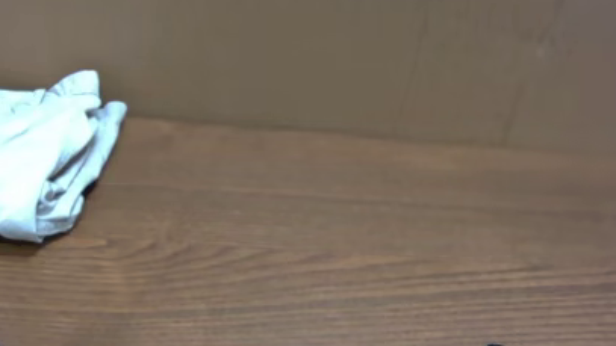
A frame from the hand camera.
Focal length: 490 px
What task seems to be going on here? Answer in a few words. Possibly handling a cloth
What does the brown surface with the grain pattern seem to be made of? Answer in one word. Wood
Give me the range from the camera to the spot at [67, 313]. ~30.1 centimetres
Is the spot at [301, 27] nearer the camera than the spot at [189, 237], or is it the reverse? the spot at [189, 237]
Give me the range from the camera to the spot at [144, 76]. ~57.1 centimetres
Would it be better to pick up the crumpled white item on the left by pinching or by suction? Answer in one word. Pinching
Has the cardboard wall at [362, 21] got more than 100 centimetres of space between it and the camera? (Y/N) N
